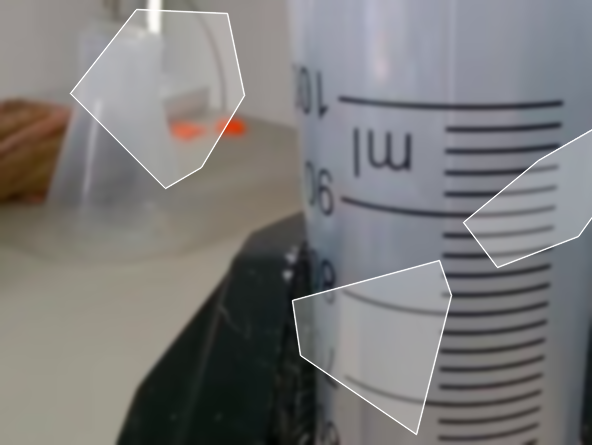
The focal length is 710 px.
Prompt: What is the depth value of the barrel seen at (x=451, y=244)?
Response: Its depth is about 6.9 centimetres.

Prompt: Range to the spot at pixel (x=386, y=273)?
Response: 7.3 centimetres or so.

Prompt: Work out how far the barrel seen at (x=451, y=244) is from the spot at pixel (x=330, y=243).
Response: The distance is about 1.4 centimetres.

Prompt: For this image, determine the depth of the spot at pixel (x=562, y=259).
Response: 7.1 centimetres, roughly.

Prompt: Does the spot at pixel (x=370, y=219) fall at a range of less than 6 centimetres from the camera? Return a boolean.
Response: False

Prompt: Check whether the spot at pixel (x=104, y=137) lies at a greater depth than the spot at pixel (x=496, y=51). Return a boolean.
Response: True

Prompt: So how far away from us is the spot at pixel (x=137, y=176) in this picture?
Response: Close to 42.9 centimetres.

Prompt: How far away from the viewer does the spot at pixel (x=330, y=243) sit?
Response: 7.7 centimetres, roughly.

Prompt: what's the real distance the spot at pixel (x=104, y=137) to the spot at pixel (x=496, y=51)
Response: ~37.5 centimetres

